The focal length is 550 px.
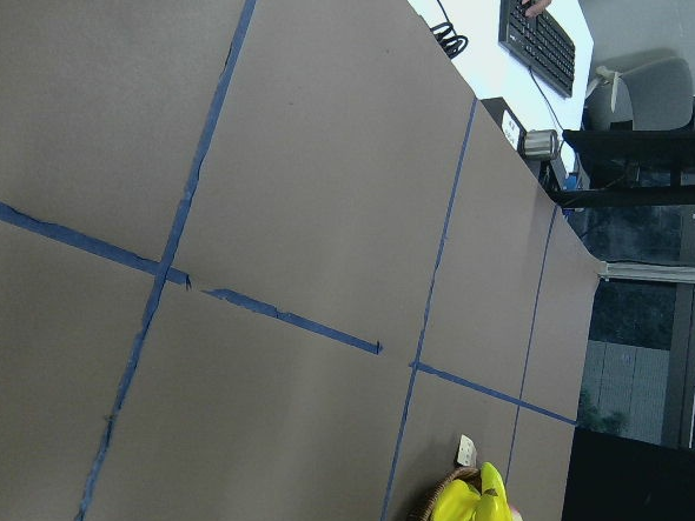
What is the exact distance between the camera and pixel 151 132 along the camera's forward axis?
1.292 ft

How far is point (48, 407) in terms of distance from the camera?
349 millimetres

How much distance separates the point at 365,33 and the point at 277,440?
0.426 m

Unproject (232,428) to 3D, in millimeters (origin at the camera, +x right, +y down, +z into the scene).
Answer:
(-98, 144, 469)

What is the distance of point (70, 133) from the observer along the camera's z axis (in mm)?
349

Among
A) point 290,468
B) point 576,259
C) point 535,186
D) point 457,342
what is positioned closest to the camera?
point 290,468

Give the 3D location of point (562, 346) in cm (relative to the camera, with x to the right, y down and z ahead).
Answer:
(46.9, 18.8, 119.4)

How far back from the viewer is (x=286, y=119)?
50.0 cm

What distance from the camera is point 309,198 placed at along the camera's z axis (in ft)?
1.737

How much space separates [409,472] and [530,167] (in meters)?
0.644

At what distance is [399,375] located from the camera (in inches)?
26.66

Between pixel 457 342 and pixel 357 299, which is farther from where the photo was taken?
pixel 457 342

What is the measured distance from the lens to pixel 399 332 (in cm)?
67.2

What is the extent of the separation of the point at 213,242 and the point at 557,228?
34.49 inches

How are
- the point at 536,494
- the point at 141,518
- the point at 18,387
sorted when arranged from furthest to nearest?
the point at 536,494 > the point at 141,518 > the point at 18,387

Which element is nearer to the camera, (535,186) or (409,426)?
(409,426)

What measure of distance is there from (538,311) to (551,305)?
8.0 cm

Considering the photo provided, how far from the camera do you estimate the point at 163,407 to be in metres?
0.415

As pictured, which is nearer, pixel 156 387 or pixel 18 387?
pixel 18 387

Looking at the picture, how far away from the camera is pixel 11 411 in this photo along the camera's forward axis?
0.331 meters

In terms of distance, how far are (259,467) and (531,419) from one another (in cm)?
72.9

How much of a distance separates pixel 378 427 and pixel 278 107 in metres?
0.381

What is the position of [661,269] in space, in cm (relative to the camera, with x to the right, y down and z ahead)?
(76.0, 2.3, 132.1)
